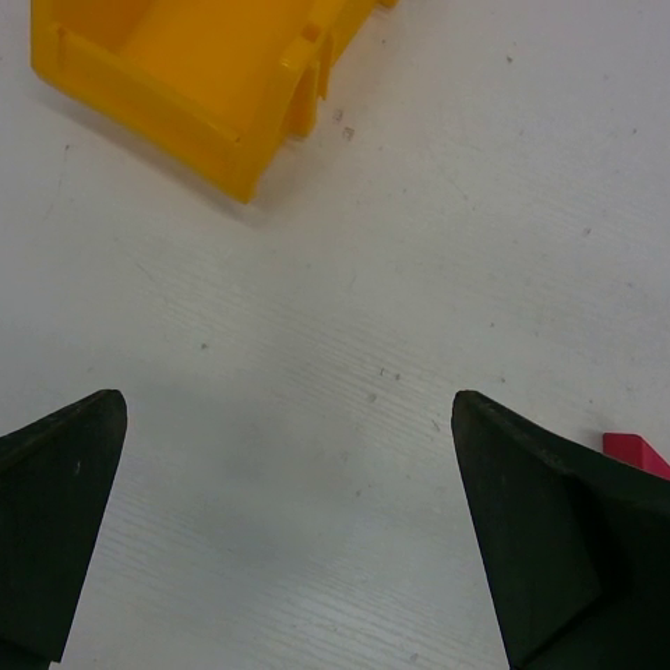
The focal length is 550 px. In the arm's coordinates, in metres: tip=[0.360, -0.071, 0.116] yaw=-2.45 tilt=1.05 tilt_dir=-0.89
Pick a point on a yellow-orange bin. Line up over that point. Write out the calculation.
Yellow-orange bin: at (212, 77)
Going straight down, the gripper lands at: (287, 439)
Offset right in the picture ≈ -0.040 m
Offset up in the picture ≈ 0.185 m
Picture right, in the arm's axes = (cos(yaw), sin(yaw)) = (cos(-2.45), sin(-2.45)) = (-0.770, -0.638)
Picture up, in the arm's axes = (-sin(yaw), cos(yaw)) = (0.638, -0.770)
Move = offset right · picture right + offset up · picture up = -0.040 · (-0.770, -0.638) + 0.185 · (0.638, -0.770) = (0.149, -0.117) m
Target = tip + move = (0.360, -0.071) + (0.149, -0.117) = (0.509, -0.188) m
Distance to move = √(0.149² + (-0.117)²) = 0.189 m
Lined up to begin with (within 0.02 m)? 0.189 ≥ 0.02, so no
